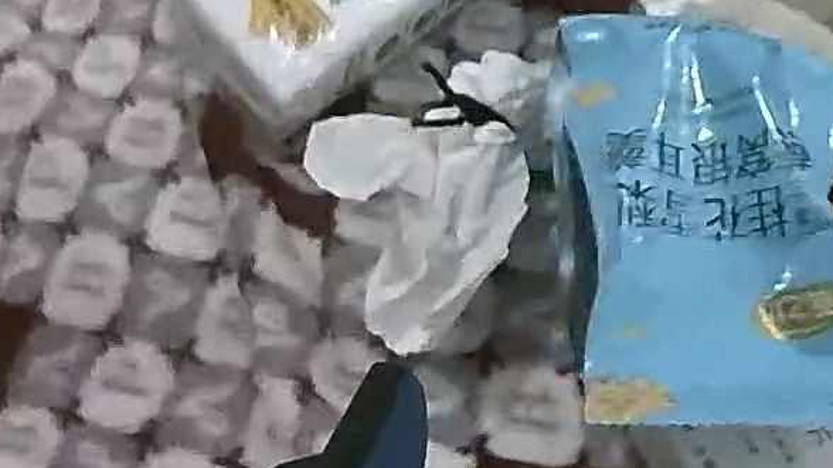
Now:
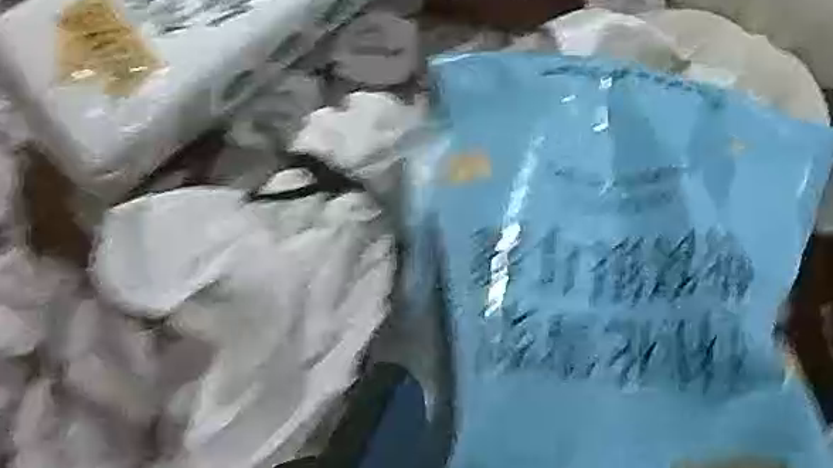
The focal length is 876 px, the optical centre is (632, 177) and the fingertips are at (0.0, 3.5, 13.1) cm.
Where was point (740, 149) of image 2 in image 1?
[793, 81]
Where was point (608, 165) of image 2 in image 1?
[699, 90]
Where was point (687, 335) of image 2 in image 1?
[765, 200]
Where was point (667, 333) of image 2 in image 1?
[750, 200]
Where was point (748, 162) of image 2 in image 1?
[799, 89]
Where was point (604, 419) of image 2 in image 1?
[706, 261]
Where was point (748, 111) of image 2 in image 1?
[796, 56]
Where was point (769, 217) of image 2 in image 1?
[817, 126]
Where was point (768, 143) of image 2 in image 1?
[812, 78]
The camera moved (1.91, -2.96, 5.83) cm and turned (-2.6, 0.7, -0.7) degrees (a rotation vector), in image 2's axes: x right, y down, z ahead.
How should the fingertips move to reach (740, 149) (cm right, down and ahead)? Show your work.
Same point in image 1: (793, 81)
Lens distortion: small
Corrected for the turn = (793, 81) rotated by (2.6, -0.7, 0.7) degrees = (784, 43)
Parallax in y = 43 - 149 = -106 px
Pixels from centre = 43 - 177 = -134 px
Depth = (focal length * move down - pixels from centre * move ahead) / parallax = (876 * (-2.96) - (-134) * 5.83) / (-106) = (-2592.96 - (-781.22)) / (-106) = -1811.74 / (-106) = 17.1 cm
Right of the camera = (x - centre x) * depth / focal length = (740 - 632) * 17.1 / 876 = 2.1 cm
Down from the camera = (y - centre y) * depth / focal length = (149 - 177) * 17.1 / 876 = -0.5 cm
Offset = (right, down, depth) - fingertips = (2.1, -0.5, 17.1) - (0.0, 3.5, 13.1) = (2.1, -4.0, 4.0) cm
Is that point where the fingertips would close? no
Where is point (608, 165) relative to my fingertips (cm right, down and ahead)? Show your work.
Same point in image 1: (699, 90)
Lens distortion: small
Corrected for the turn = (699, 90) rotated by (2.6, -0.7, 0.7) degrees = (690, 51)
Parallax in y = 51 - 165 = -114 px
Pixels from centre = 51 - 177 = -126 px
Depth = (focal length * move down - pixels from centre * move ahead) / parallax = (876 * (-2.96) - (-126) * 5.83) / (-114) = (-2592.96 - (-734.58)) / (-114) = -1858.38 / (-114) = 16.3 cm
Right of the camera = (x - centre x) * depth / focal length = (608 - 632) * 16.3 / 876 = -0.4 cm
Down from the camera = (y - centre y) * depth / focal length = (165 - 177) * 16.3 / 876 = -0.2 cm
Offset = (right, down, depth) - fingertips = (-0.4, -0.2, 16.3) - (0.0, 3.5, 13.1) = (-0.4, -3.7, 3.2) cm
Is that point where the fingertips would close? no
